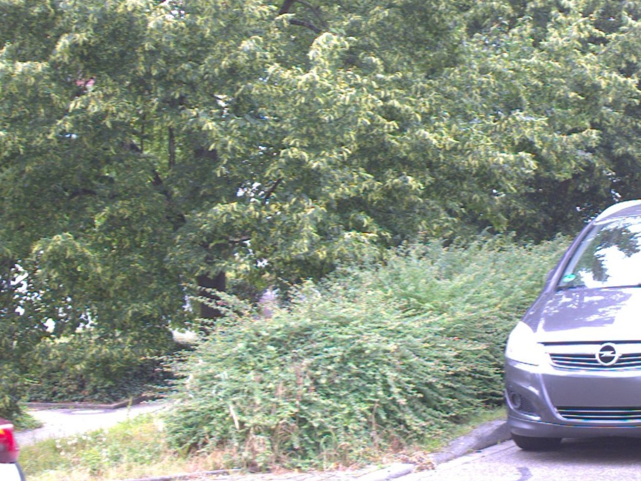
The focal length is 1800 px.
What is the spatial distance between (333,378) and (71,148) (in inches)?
145

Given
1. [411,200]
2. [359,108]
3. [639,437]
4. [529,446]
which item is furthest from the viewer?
[411,200]

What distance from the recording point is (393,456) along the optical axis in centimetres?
1149

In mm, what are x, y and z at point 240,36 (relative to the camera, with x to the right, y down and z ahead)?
(-634, -1606, 14289)

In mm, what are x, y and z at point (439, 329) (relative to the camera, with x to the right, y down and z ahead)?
(830, 617, 12627)

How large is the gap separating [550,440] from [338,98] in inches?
158

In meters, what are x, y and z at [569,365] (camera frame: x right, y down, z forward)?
(1.51, 0.75, 10.93)

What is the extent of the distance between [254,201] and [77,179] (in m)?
1.64

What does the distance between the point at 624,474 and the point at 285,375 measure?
2.37 m

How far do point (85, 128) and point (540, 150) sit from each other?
5.33 metres

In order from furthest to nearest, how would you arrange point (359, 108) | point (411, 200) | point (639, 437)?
point (411, 200) > point (359, 108) > point (639, 437)

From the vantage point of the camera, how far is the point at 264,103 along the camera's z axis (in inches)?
578

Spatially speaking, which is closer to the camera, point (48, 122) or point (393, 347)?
point (393, 347)

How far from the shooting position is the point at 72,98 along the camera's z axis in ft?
47.3

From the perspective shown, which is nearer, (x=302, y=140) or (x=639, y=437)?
(x=639, y=437)

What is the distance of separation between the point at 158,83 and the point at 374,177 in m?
1.91

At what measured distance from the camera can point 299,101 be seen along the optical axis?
15.6 meters

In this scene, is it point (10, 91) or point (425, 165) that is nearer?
point (10, 91)

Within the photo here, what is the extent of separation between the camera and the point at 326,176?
14.4m

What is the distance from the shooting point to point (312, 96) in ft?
46.2

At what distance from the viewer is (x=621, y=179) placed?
2292cm

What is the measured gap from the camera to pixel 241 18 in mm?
14219

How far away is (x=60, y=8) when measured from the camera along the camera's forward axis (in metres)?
14.2
